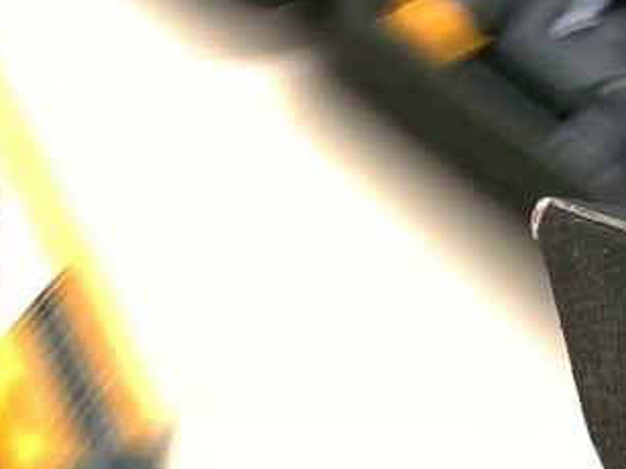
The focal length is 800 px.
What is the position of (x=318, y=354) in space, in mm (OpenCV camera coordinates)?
(1, 26, 175)

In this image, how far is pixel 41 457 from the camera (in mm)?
130

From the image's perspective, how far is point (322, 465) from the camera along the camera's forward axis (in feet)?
0.519

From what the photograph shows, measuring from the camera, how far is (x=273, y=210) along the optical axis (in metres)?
0.193

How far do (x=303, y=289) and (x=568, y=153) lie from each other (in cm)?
7.6

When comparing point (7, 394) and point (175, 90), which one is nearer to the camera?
point (7, 394)

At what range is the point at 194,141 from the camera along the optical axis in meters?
0.198

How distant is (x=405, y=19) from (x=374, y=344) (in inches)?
3.49

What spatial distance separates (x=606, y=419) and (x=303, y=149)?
12.9cm

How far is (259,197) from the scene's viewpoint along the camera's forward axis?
19.4 cm

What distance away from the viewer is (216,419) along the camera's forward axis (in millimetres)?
156

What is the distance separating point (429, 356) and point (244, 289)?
0.044 meters

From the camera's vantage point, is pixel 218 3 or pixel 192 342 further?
pixel 218 3

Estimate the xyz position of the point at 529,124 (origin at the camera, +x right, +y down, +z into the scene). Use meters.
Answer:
(0.053, -0.027, 0.206)

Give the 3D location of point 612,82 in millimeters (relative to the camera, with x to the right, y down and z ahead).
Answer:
(82, -42, 234)

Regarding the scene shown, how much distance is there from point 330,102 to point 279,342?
0.241 feet

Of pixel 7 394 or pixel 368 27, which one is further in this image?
pixel 368 27

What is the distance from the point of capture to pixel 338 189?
202mm

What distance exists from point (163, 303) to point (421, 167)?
0.264 ft

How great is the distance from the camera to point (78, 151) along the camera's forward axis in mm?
185

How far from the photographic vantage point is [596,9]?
24.7 cm
